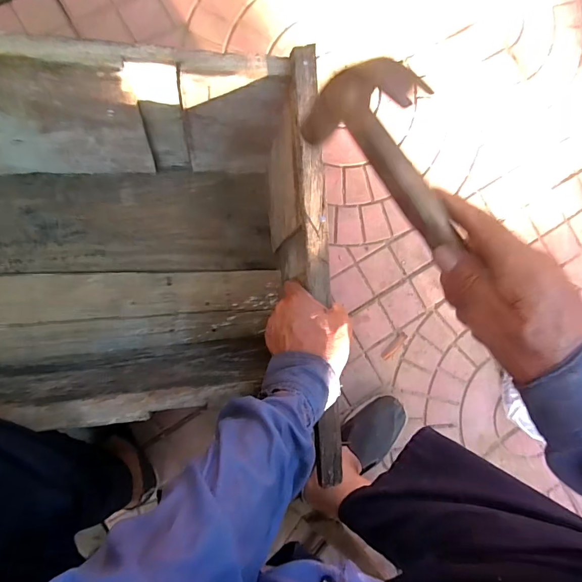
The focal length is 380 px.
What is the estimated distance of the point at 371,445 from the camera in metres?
0.712

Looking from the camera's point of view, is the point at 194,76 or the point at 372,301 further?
the point at 372,301

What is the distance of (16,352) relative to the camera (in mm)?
641

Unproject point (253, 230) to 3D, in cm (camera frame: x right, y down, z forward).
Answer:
(-7.0, -11.4, 71.5)

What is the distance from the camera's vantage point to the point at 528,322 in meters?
0.221

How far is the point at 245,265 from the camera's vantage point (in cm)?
70.4

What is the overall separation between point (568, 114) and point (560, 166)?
4.99 inches

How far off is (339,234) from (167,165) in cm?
35.1

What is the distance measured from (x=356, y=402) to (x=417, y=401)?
0.438 feet

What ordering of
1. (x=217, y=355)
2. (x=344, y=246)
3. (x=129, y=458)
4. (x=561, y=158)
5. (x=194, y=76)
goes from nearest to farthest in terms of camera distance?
(x=194, y=76)
(x=217, y=355)
(x=129, y=458)
(x=344, y=246)
(x=561, y=158)

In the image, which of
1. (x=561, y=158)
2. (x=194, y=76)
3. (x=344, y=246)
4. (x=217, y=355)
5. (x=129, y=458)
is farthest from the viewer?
(x=561, y=158)

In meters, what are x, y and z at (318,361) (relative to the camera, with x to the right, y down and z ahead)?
(0.027, 0.070, 0.377)

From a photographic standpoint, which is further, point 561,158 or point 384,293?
point 561,158

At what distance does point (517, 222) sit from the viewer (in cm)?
85.3

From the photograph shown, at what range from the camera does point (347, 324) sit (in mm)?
406

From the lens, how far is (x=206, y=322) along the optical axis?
684 mm

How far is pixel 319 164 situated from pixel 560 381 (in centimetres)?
31.8

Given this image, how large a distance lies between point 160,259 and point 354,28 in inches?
25.29

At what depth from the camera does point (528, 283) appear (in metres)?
0.223

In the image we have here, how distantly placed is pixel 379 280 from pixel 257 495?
1.901ft

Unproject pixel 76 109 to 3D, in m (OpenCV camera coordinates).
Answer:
(-0.284, -0.240, 0.504)

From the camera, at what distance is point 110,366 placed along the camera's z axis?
53.9 centimetres

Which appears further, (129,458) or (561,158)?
(561,158)
